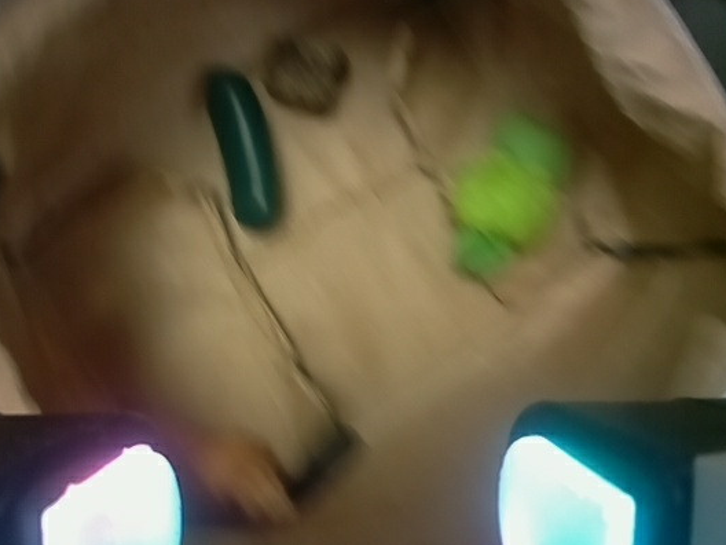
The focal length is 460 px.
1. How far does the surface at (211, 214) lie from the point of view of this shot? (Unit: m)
0.213
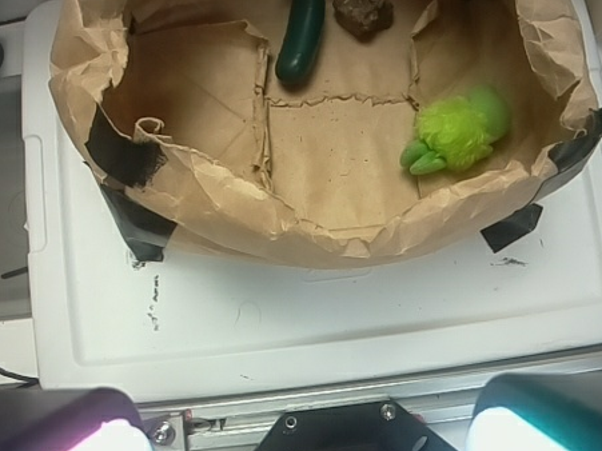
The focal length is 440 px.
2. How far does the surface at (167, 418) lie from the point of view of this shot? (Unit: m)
0.278
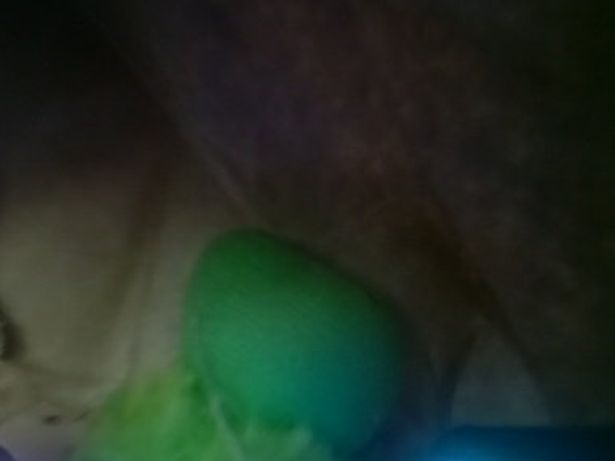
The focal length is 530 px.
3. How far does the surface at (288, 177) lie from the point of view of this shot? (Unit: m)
0.102
